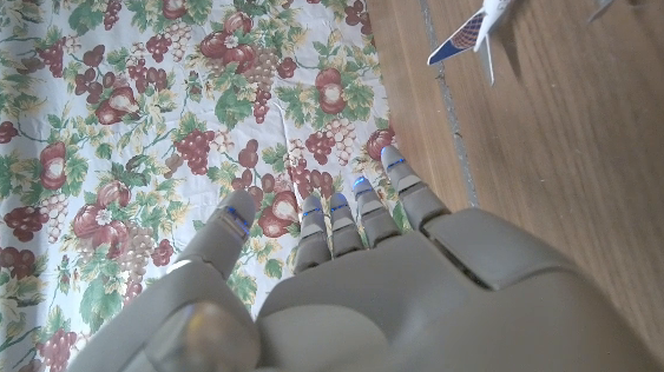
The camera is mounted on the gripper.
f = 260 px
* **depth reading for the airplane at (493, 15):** 14.8 cm
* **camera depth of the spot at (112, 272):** 50.8 cm
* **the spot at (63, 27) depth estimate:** 61.7 cm
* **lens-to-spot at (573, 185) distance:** 13.6 cm
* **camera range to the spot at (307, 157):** 52.7 cm
